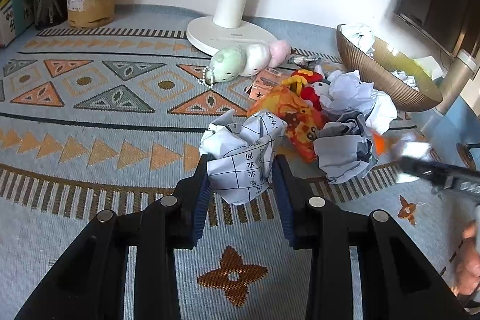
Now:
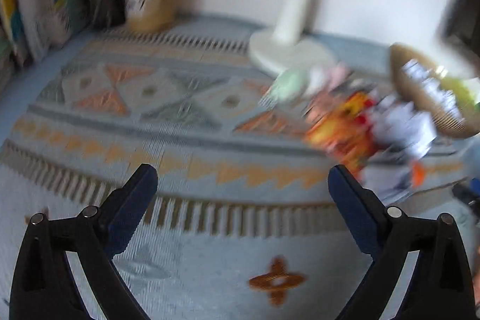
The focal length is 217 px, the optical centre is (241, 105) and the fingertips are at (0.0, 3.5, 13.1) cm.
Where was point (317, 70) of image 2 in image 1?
[255, 46]
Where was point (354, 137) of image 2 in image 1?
[300, 112]
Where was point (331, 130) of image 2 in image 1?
[274, 105]
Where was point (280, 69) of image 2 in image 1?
[219, 49]
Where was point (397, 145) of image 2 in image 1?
[348, 115]
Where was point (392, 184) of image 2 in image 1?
[349, 156]
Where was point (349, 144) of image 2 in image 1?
[295, 118]
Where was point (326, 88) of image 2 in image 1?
[268, 64]
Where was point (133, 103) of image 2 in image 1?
[67, 95]
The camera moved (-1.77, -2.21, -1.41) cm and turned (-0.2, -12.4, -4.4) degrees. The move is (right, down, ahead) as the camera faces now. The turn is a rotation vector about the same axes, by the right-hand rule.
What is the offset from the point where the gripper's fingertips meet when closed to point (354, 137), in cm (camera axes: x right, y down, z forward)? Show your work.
In image 1: (300, 112)
Lens distortion: too large to triangulate
Estimated depth: about 19.8 cm
Right of the camera: about 11.6 cm
Down from the camera: about 3.3 cm
Offset = (right, down, depth) - fingertips = (11.6, 3.3, 19.8) - (0.0, 3.5, 13.1) = (11.6, -0.2, 6.7) cm
Between the fingers? no
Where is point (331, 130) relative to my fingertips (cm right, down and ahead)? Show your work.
In image 1: (274, 105)
Lens distortion: too large to triangulate
Estimated depth: about 20.9 cm
Right of the camera: about 9.3 cm
Down from the camera: about 2.6 cm
Offset = (right, down, depth) - fingertips = (9.3, 2.6, 20.9) - (0.0, 3.5, 13.1) = (9.3, -0.9, 7.8) cm
Between the fingers? no
